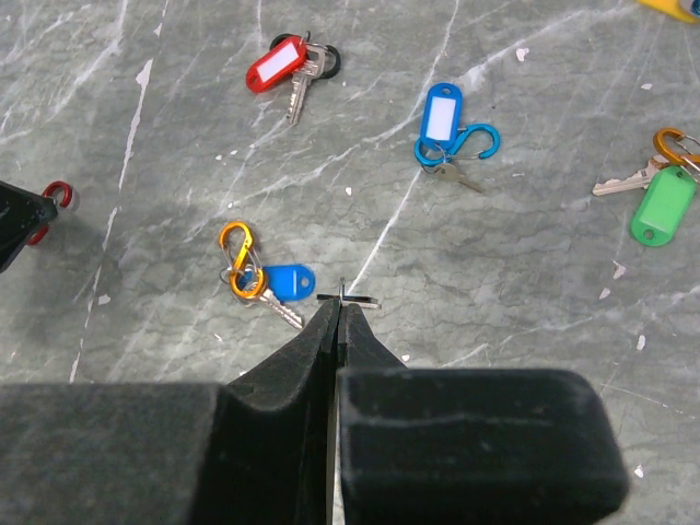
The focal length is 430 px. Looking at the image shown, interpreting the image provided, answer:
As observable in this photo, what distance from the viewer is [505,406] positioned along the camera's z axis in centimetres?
3.9

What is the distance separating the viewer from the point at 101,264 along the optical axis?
289 mm

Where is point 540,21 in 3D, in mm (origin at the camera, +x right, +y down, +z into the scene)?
(118, -154, 275)

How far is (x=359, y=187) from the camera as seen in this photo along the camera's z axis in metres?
0.27

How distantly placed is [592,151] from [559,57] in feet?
0.21

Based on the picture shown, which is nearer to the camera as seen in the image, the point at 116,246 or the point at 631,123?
the point at 631,123

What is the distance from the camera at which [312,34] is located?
11.68 inches

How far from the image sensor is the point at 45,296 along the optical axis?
29.1 centimetres

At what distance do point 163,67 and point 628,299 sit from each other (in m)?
0.34

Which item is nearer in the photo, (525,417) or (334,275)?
(525,417)

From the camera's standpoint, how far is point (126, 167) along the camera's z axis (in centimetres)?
29.9

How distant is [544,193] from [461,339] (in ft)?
0.33

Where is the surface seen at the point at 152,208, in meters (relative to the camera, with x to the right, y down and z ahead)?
(-0.140, -0.035, 0.290)

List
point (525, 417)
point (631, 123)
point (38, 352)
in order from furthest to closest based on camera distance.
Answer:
point (38, 352) > point (631, 123) > point (525, 417)

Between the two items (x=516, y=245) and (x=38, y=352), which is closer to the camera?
(x=516, y=245)

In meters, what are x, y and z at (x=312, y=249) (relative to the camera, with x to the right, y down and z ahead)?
(-0.029, -0.006, 0.270)

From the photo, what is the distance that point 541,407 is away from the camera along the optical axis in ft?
0.13

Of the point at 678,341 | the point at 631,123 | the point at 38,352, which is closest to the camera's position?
the point at 678,341

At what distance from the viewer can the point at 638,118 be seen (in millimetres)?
255

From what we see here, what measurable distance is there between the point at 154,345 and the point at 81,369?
2.10 inches

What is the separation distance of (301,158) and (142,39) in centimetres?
16.0

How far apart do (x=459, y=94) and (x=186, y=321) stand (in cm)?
22.4

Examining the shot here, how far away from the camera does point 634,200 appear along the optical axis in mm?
247
